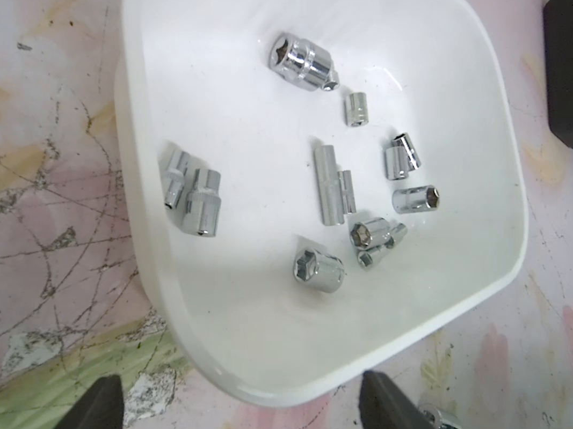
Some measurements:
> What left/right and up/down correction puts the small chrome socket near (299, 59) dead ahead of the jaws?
For a straight-on approach to the small chrome socket near (299, 59), shift the end effector 3.3 cm right and 5.8 cm up.
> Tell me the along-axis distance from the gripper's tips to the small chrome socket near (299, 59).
Depth-wise, along the approach, the small chrome socket near (299, 59) lies in front of the fingers by 15.5 cm.
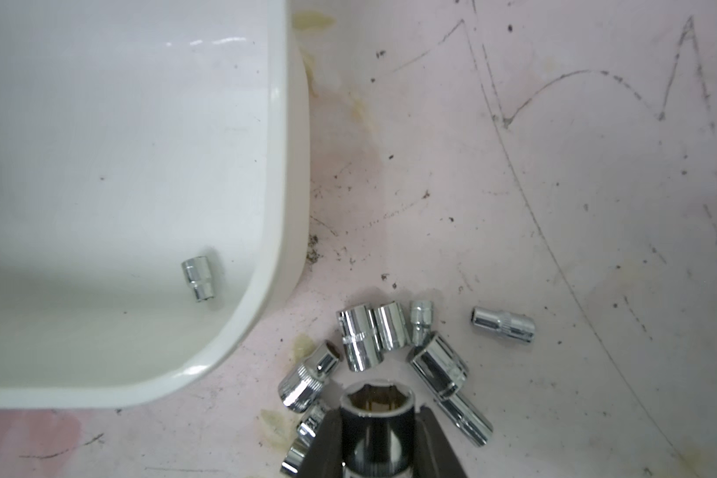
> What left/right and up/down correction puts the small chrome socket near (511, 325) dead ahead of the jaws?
For a straight-on approach to the small chrome socket near (511, 325), shift the end effector 5.9 cm right and 0.5 cm up.
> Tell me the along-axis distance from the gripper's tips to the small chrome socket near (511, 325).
Depth-wise, along the approach, the small chrome socket near (511, 325) lies in front of the fingers by 4.1 cm.
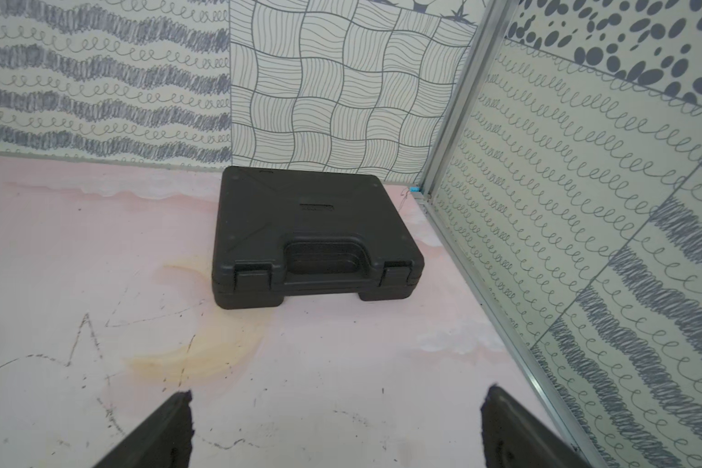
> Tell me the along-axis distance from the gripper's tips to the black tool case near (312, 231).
Depth-wise, along the approach, the black tool case lies in front of the fingers by 25.0 cm.
